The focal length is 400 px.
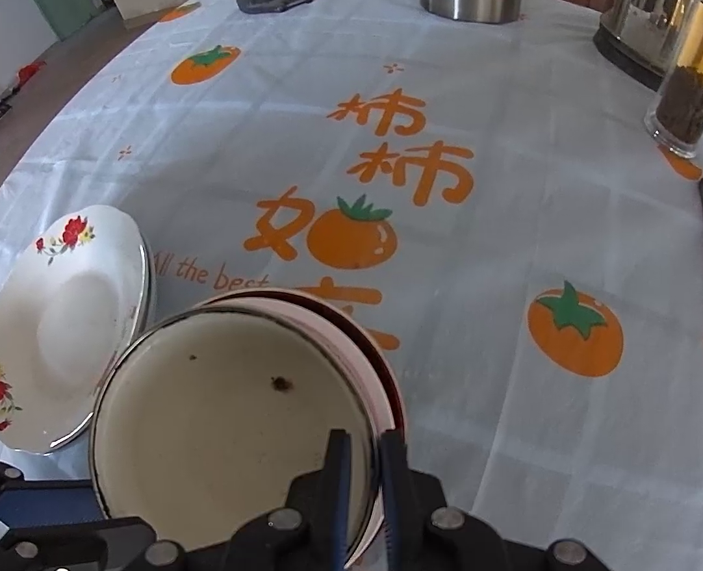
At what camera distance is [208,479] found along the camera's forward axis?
140 millimetres

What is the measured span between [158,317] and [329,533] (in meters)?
0.213

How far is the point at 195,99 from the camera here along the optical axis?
0.369 metres

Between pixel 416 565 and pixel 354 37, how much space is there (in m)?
0.471

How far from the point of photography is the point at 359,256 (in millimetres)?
242

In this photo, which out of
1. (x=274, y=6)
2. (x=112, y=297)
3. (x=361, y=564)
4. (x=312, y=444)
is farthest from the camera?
(x=274, y=6)

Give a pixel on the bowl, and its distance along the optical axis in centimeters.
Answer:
(228,418), 14.9 centimeters

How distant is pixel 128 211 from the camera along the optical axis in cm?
30.0

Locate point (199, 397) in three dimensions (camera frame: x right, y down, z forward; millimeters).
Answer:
(-63, 44, 150)

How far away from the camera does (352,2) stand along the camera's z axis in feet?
1.484

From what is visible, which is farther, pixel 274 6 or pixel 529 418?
pixel 274 6

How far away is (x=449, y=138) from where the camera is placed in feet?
0.937

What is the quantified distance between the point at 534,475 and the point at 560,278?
118 millimetres

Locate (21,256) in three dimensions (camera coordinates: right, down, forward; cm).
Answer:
(-26.6, -3.6, 24.1)

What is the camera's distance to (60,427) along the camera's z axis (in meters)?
0.179

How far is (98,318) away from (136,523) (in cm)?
17.5

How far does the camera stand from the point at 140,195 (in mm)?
306

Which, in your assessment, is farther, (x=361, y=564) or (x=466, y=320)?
(x=466, y=320)

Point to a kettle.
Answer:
(638,8)
